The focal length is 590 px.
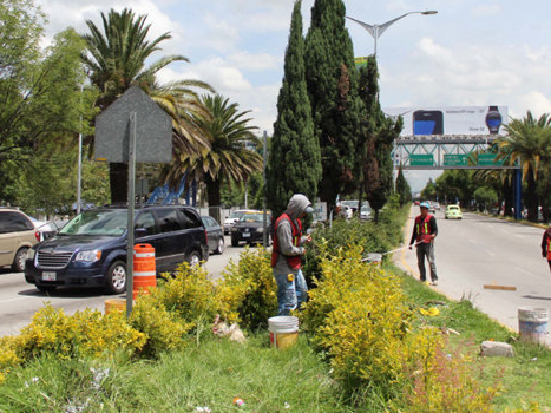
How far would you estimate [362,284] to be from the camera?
6055mm

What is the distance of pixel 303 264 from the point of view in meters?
8.73

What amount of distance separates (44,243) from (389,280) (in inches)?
312

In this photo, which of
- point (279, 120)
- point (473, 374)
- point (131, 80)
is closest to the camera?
point (473, 374)

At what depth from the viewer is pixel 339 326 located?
444cm

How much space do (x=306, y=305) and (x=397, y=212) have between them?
115ft

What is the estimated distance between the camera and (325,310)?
575 centimetres

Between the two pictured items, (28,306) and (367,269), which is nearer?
(367,269)

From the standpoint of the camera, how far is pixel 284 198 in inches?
668

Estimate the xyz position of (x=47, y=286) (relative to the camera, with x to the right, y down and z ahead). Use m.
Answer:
(-4.39, 1.54, 11.23)

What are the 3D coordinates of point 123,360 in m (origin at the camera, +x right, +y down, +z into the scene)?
(-1.18, 1.19, 4.54)

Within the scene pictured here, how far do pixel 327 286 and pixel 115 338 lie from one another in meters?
2.23

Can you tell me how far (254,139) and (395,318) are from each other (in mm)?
29478

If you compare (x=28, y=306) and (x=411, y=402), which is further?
(x=28, y=306)

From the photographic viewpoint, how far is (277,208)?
56.3 feet

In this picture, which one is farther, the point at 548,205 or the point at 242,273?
the point at 548,205

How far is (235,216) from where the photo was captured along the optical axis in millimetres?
39274

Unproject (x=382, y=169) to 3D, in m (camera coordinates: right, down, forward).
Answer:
(3.99, -1.38, 22.11)

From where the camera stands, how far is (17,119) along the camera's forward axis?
1724 centimetres

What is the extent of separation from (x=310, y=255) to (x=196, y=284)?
3.00 meters

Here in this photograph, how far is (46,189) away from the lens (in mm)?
19739

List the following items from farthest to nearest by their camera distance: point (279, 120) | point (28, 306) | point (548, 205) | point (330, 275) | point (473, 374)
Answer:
1. point (548, 205)
2. point (279, 120)
3. point (28, 306)
4. point (330, 275)
5. point (473, 374)

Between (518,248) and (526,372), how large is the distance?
20.5 metres
